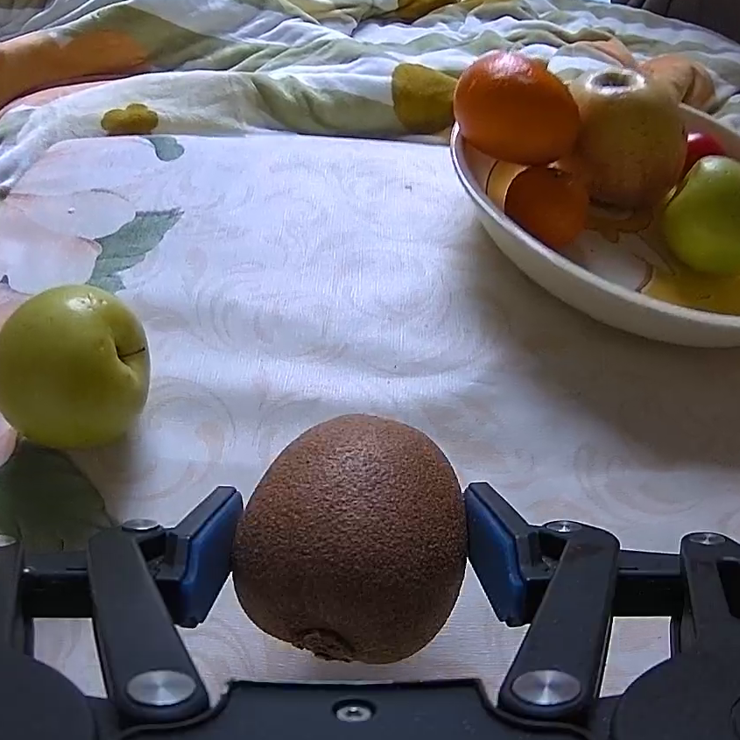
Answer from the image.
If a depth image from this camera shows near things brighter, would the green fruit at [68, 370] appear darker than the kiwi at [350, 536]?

yes

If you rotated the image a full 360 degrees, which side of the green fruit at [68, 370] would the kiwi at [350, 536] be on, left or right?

right

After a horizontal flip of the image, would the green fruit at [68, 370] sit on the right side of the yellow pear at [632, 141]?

yes

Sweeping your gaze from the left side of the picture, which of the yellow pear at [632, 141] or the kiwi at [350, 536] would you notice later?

the yellow pear

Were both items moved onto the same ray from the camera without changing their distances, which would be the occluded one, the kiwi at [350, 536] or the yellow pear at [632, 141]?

the yellow pear

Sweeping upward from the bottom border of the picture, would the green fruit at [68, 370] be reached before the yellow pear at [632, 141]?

yes

